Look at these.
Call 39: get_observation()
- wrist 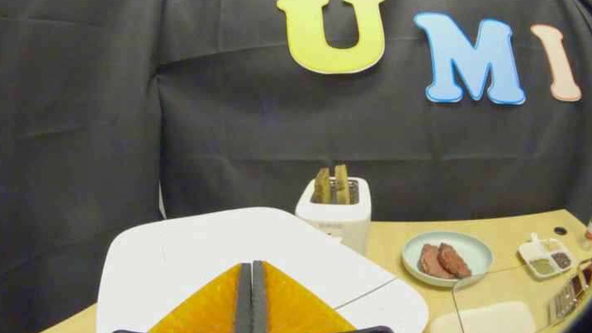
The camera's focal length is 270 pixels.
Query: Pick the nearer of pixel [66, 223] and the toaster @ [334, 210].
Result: The toaster @ [334, 210]
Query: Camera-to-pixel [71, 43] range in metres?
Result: About 0.499 metres
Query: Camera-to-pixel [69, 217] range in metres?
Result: About 0.570 metres
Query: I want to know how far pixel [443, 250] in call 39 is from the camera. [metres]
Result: About 0.458 metres
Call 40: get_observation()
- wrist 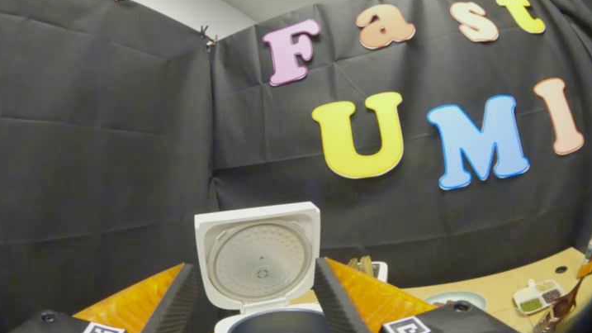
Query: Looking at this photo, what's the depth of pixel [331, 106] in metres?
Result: About 0.972 metres
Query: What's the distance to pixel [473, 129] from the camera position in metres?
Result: About 0.729 metres
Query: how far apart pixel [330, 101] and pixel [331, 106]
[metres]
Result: About 0.032 metres
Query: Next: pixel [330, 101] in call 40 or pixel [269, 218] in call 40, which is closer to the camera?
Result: Pixel [269, 218] in call 40
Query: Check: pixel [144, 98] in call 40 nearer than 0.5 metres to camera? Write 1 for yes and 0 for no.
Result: 0
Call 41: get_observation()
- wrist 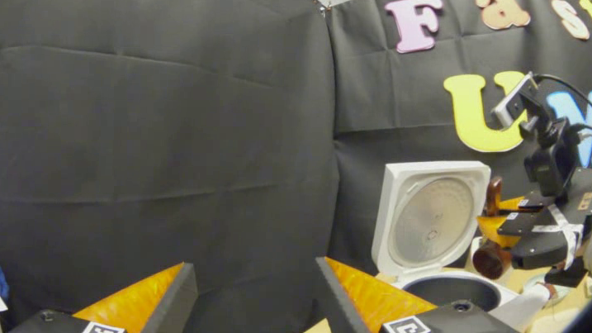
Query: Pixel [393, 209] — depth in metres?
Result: About 0.432 metres
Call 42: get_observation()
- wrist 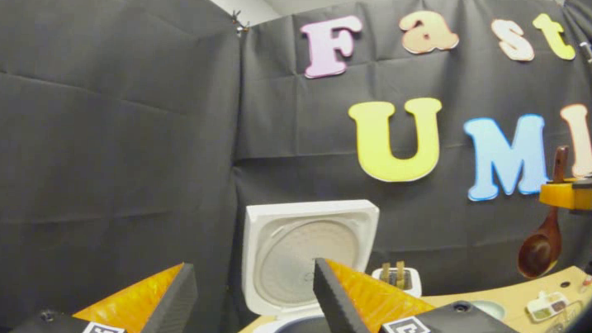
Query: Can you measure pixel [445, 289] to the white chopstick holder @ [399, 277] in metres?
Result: About 0.352 metres
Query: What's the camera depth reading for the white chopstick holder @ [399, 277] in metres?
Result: About 0.585 metres
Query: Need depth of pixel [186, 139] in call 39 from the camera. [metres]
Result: About 0.879 metres
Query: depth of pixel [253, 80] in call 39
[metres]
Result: About 0.768 metres
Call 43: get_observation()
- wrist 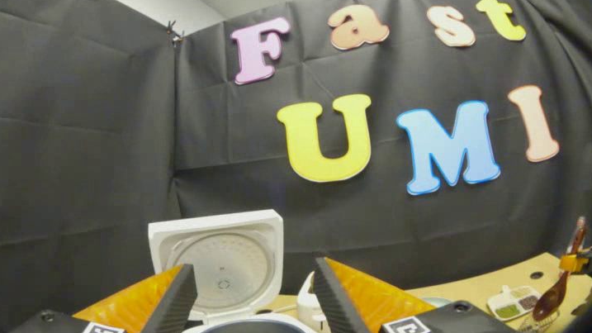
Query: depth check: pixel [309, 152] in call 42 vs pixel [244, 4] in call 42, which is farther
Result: Pixel [244, 4] in call 42
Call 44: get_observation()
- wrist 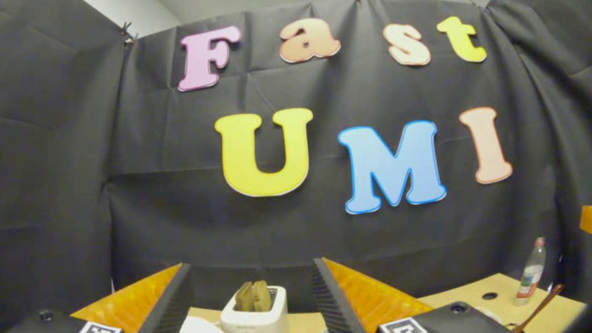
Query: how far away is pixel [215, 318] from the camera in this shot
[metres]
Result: About 0.694 metres
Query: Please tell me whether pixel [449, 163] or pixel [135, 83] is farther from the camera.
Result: Pixel [135, 83]
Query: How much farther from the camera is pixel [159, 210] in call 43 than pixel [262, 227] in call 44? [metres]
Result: 0.177 metres
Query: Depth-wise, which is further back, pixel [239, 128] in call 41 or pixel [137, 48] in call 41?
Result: Pixel [239, 128] in call 41
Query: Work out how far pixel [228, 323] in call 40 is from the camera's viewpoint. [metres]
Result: About 0.438 metres
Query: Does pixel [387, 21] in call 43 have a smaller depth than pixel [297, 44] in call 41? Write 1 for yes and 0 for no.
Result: 1
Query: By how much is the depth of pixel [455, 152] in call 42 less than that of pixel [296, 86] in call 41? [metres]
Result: 0.245 metres
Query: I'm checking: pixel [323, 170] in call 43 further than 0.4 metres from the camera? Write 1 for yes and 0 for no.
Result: 1
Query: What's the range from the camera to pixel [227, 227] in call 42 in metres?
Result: About 1.096 metres
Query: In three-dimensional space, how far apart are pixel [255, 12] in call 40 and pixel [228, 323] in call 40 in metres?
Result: About 3.295 metres
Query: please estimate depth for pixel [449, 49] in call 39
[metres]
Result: About 0.580 metres
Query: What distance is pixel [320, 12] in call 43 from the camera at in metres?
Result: About 0.960 metres
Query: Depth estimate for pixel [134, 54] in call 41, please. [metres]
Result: About 0.512 metres
